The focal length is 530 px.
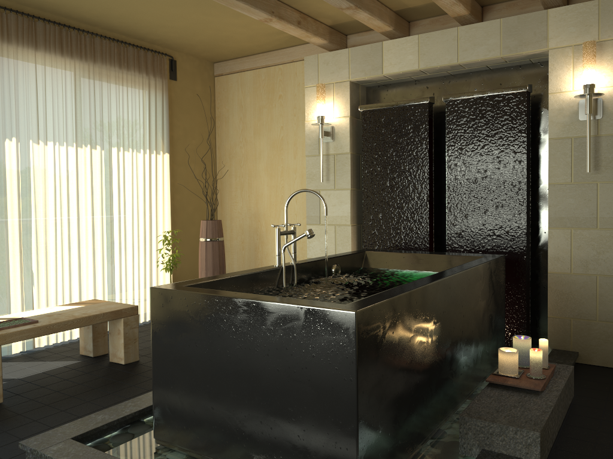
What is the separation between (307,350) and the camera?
1955mm

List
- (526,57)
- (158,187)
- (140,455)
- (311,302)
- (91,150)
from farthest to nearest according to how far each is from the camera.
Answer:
(158,187) → (91,150) → (526,57) → (140,455) → (311,302)

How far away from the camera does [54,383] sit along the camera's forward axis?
3351 millimetres

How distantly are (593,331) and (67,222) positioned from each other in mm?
4028

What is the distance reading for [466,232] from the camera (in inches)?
158

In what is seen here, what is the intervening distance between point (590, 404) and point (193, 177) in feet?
13.4

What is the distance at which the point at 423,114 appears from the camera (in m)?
4.18

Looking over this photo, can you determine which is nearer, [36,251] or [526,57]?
[526,57]

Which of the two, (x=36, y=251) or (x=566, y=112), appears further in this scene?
(x=36, y=251)

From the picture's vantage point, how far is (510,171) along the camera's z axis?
383 centimetres

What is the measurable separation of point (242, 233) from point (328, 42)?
217 centimetres

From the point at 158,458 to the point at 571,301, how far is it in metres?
2.83

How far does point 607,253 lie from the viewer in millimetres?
3499

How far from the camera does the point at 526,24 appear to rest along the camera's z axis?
3.72 metres

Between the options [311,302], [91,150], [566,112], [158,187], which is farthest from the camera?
[158,187]

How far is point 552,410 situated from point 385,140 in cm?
256

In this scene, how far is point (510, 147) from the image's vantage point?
3.82 meters

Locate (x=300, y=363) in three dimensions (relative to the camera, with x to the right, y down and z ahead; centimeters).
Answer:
(-2, 53, 197)

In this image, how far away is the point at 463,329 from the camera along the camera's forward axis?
9.35ft

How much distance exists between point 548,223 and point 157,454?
9.45 ft

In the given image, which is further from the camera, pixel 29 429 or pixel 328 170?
pixel 328 170

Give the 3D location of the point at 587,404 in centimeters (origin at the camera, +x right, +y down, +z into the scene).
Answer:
(154, 100, 291)

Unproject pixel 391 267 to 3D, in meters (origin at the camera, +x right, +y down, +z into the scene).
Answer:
(0.61, 0.33, 3.83)
